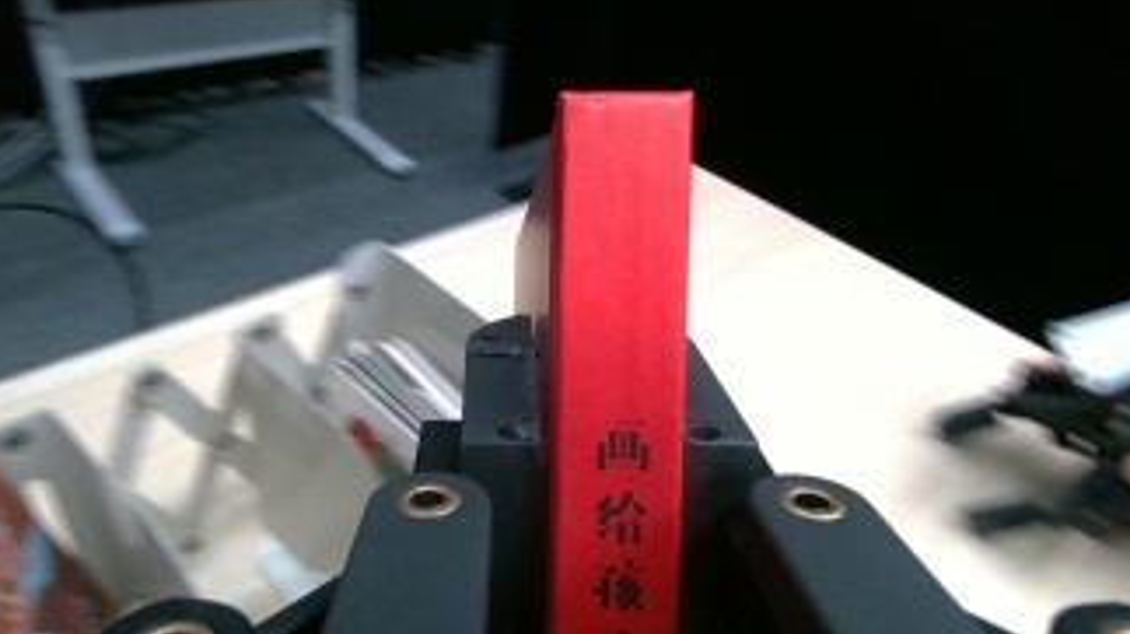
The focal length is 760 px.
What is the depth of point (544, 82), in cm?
187.3
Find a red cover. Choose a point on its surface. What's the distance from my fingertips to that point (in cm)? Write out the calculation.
Where the fingertips would meet: pixel (571, 379), depth ≈ 11.4 cm
Red cover: pixel (603, 239), depth ≈ 6.9 cm
Forward = object depth - fingertip depth = 6.9 - 11.4 = -4.5 cm
Right of the fingertips ≈ -0.1 cm
Down from the fingertips ≈ -1.6 cm
Straight-line distance = √(forward² + right² + down²) = √((-4.5)² + (-0.1)² + (-1.6)²) = 4.8 cm
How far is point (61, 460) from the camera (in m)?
0.282
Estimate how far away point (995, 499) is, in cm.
50.7
